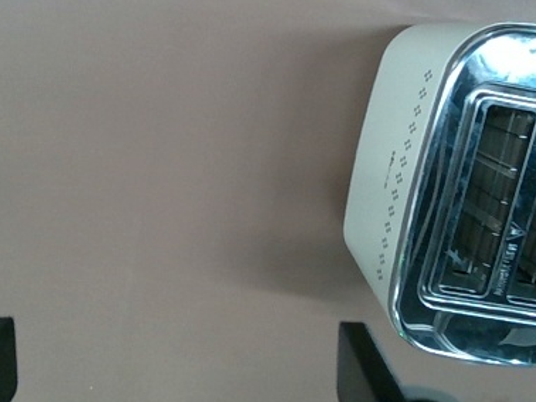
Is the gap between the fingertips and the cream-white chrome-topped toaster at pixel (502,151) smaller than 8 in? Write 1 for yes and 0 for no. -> 0
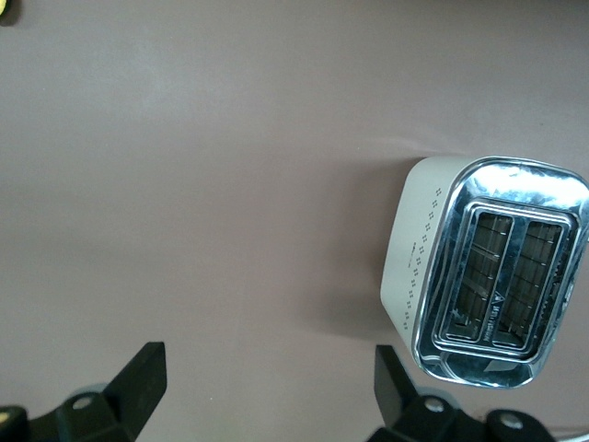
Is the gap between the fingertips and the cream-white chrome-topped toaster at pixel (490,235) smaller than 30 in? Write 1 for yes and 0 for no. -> 1
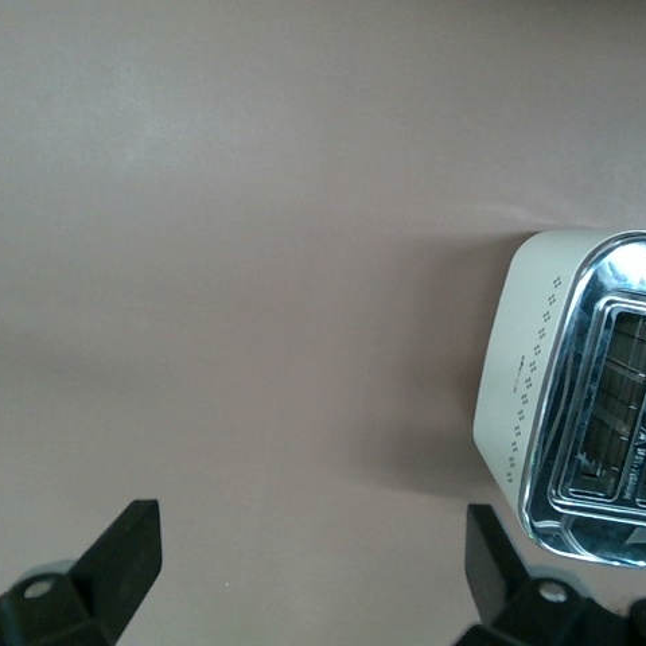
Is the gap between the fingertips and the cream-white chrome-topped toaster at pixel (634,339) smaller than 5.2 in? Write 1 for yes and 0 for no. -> 0
